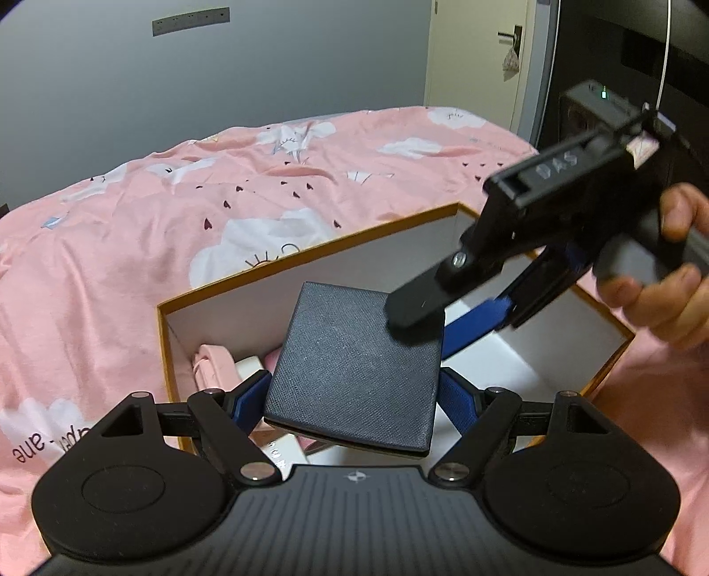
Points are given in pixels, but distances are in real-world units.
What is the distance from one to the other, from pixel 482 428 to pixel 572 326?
0.22m

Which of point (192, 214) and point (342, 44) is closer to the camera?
point (192, 214)

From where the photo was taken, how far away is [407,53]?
1.89 metres

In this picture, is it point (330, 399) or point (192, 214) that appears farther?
point (192, 214)

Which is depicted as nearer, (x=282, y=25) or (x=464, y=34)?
(x=282, y=25)

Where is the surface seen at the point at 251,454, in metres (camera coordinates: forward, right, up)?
(0.067, -0.024, -0.036)

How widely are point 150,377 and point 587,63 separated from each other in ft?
7.37

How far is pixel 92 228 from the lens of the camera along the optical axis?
310 millimetres

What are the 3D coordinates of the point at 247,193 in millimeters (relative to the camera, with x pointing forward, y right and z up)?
(406, -143, 136)

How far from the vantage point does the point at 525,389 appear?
290mm

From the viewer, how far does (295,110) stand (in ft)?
5.86

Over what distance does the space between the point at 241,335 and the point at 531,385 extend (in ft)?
0.93

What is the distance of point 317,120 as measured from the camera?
2.871 ft

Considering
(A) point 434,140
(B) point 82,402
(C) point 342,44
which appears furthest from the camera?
(C) point 342,44

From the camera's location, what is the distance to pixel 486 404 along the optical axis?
99 millimetres

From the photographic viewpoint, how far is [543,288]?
17.5 centimetres

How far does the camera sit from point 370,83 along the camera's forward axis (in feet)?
6.33

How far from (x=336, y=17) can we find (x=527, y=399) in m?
2.19

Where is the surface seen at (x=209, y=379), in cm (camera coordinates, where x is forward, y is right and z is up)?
(22.5, -10.9, -6.2)

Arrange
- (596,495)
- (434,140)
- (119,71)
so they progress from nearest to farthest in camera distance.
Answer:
(596,495) < (434,140) < (119,71)

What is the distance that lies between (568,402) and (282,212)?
1.248 feet

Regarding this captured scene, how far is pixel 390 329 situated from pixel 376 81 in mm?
2356

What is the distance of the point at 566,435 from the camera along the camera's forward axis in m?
0.06
